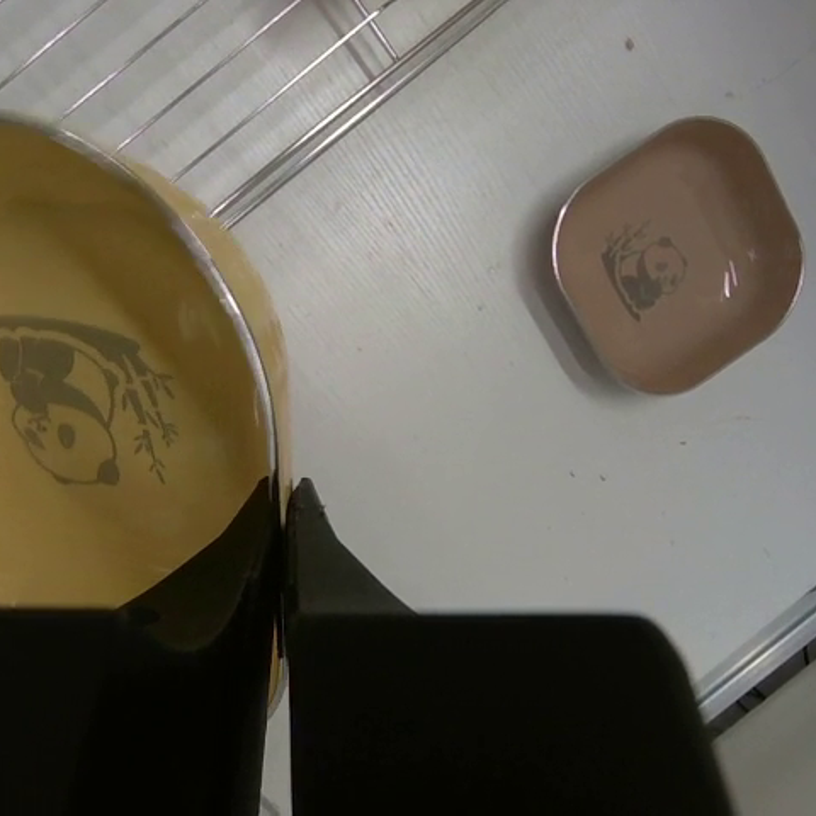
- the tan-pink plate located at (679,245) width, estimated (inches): 5.3
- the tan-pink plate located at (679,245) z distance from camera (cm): 41.8
